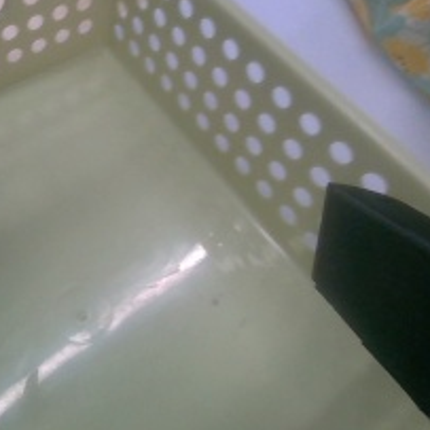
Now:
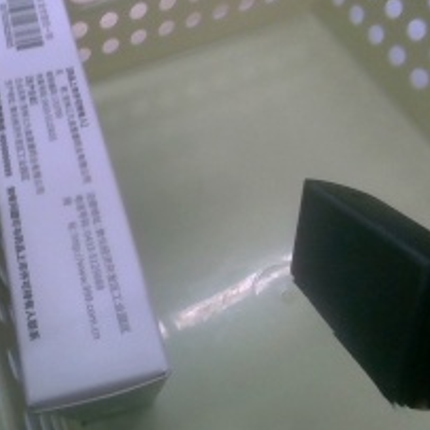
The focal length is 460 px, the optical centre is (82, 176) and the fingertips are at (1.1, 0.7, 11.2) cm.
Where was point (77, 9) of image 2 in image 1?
out of view
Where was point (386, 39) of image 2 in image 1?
[156, 69]
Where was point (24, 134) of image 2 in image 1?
out of view
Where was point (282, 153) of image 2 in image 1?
[83, 182]
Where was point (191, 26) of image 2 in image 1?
out of view
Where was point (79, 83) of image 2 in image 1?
out of view
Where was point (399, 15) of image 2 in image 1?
[159, 49]
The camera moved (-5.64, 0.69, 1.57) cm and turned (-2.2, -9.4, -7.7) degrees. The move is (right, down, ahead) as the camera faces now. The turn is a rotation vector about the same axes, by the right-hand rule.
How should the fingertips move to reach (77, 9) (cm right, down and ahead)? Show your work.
Same point in image 1: out of view, so can't triangulate
Depth: about 20.5 cm
Right of the camera = (x - centre x) * depth / focal length = (77 - 82) * 20.5 / 460 = -0.2 cm
Down from the camera = (y - centre y) * depth / focal length = (9 - 176) * 20.5 / 460 = -7.4 cm
Offset = (right, down, depth) - fingertips = (-0.2, -7.4, 20.5) - (1.1, 0.7, 11.2) = (-1.3, -8.1, 9.3) cm
Between the fingers? no
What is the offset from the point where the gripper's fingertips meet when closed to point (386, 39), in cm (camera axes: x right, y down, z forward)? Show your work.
Same point in image 1: (156, 69)
Lens distortion: small
Without the rotation = (156, 69) rotated by (2.2, 9.4, 7.7) degrees = (253, 62)
Shift in x = 253 - 386 = -133 px
Pixels from centre = 253 - 82 = 171 px
Depth = (focal length * move right - pixels from centre * move ahead) / shift = (460 * (-5.64) - 171 * 1.57) / (-133) = (-2594.4 - 268.47) / (-133) = -2862.87 / (-133) = 21.5 cm
Right of the camera: about 14.4 cm
Down from the camera: about -6.5 cm
Offset = (right, down, depth) - fingertips = (14.4, -6.5, 21.5) - (1.1, 0.7, 11.2) = (13.3, -7.2, 10.3) cm
Between the fingers? no
